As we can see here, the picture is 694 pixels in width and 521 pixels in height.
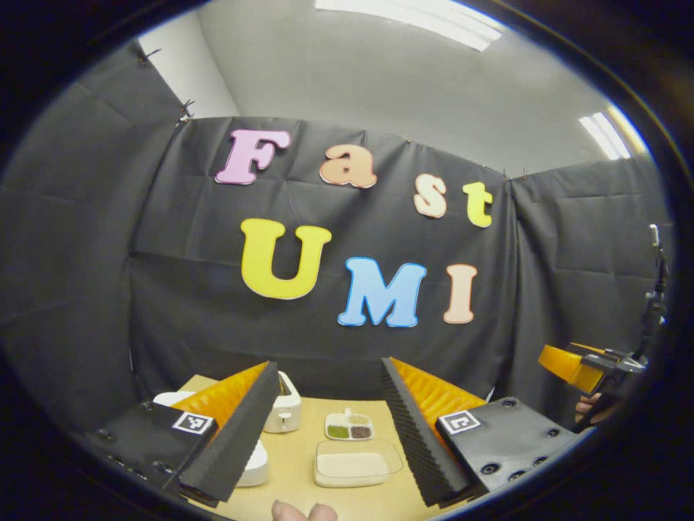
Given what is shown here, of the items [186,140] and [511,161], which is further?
[511,161]

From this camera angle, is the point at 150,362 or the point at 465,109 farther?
the point at 465,109

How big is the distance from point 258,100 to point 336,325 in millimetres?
2892

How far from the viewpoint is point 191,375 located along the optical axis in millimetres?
690

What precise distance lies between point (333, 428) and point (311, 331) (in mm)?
432

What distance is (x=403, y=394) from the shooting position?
102 millimetres

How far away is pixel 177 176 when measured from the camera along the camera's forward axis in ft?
2.432

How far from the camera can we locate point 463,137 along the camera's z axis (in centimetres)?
214.1

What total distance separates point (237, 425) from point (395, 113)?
2.835 metres

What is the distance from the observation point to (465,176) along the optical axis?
3.412ft

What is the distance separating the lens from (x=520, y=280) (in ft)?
3.200

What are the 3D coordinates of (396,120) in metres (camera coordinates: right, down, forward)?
(0.600, -1.818, 2.160)

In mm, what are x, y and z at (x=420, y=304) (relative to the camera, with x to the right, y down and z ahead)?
(310, 206, 921)

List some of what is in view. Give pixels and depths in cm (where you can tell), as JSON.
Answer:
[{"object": "white rice cooker", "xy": [255, 465]}, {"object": "white toaster", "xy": [287, 409], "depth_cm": 51.7}]

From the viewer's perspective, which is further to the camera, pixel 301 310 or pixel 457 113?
pixel 457 113

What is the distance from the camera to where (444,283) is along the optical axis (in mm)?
947

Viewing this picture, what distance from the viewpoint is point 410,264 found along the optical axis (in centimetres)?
91.9

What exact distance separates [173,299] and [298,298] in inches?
19.62
